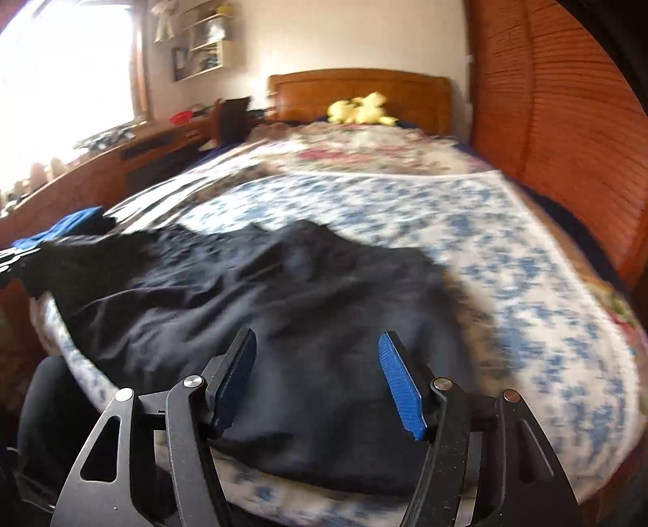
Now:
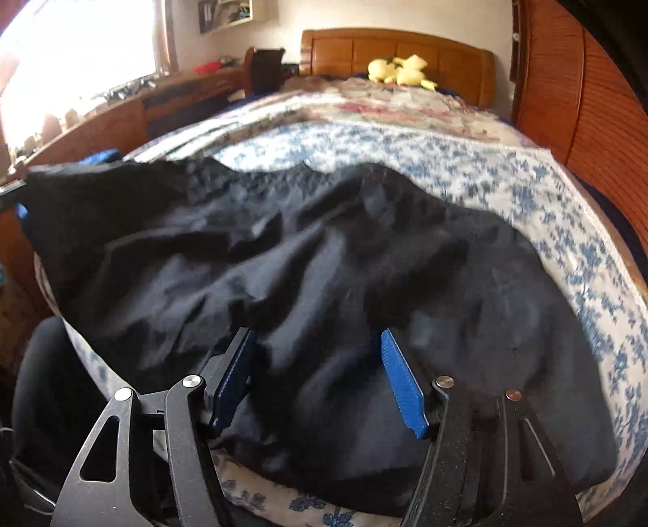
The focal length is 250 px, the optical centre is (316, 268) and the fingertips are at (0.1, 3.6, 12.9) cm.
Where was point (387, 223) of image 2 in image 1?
[306, 275]
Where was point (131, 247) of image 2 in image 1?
[118, 302]
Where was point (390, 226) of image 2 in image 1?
[308, 277]
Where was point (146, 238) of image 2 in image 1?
[129, 295]
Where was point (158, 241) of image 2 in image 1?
[138, 297]
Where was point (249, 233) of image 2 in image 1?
[202, 289]
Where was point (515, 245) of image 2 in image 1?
[420, 279]
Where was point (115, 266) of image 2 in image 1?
[106, 318]
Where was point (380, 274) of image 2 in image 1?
[295, 320]
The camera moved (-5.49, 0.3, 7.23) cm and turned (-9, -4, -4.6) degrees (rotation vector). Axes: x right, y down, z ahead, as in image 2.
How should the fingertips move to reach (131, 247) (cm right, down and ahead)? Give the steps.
Match in image 1: (118, 302)
Lens distortion: too large to triangulate
Depth by eye ≈ 15.1 cm
Right of the camera ≈ -13.9 cm
Down from the camera ≈ -1.6 cm
Offset = (right, down, depth) - fingertips = (-13.9, -1.6, 15.1) - (0.1, 3.6, 12.9) = (-14.0, -5.2, 2.2) cm
Between the fingers? no
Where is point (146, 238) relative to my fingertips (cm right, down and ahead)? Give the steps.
Match in image 1: (129, 295)
Lens distortion: too large to triangulate
Depth by eye ≈ 16.1 cm
Right of the camera ≈ -13.2 cm
Down from the camera ≈ -2.4 cm
Offset = (right, down, depth) - fingertips = (-13.2, -2.4, 16.1) - (0.1, 3.6, 12.9) = (-13.3, -6.0, 3.2) cm
Between the fingers? no
